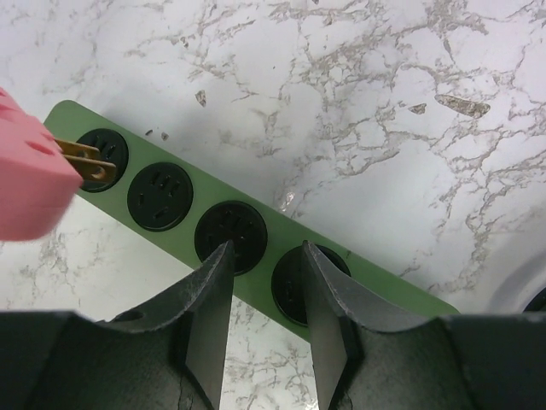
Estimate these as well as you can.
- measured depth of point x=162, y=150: 18.1 centimetres
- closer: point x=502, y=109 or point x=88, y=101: point x=502, y=109
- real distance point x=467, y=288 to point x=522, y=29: 13.5 centimetres
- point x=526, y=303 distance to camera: 15.8 centimetres
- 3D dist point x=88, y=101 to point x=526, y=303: 28.4 centimetres
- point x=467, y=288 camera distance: 16.5 centimetres
